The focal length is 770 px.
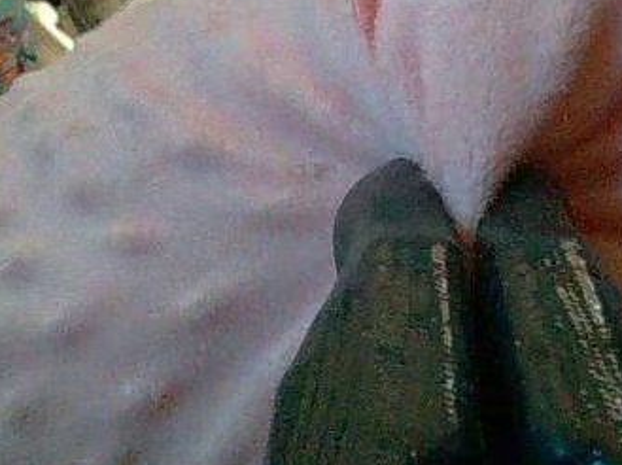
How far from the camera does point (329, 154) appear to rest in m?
0.114

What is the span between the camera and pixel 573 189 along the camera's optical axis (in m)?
0.104

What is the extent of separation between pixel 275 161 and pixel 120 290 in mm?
34

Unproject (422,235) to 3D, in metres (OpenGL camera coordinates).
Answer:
(0.011, 0.000, -0.075)

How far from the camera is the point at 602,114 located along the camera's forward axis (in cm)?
9.6

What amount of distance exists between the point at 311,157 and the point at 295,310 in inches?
0.92

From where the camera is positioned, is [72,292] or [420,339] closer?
[420,339]

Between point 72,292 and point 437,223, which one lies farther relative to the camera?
point 72,292

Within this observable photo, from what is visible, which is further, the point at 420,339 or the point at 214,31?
the point at 214,31

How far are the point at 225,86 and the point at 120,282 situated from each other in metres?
0.036

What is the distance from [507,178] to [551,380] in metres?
0.031

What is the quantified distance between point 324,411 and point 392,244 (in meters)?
0.018

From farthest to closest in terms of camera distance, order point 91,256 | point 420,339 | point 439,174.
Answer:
point 91,256, point 439,174, point 420,339

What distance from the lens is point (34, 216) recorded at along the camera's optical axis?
13.9 centimetres

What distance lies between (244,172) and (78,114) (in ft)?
0.132

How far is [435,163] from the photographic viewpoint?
0.293ft

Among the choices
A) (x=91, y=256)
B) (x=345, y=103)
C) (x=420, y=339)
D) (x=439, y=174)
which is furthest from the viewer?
(x=91, y=256)

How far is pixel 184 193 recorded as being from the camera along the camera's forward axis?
0.413 feet

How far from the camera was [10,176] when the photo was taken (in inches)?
5.80

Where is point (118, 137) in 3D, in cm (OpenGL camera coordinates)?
(-3.3, 1.6, -13.4)

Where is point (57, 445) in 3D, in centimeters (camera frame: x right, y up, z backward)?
(-4.3, -3.6, -14.0)

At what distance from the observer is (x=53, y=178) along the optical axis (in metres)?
0.138

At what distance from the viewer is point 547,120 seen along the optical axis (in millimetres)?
92
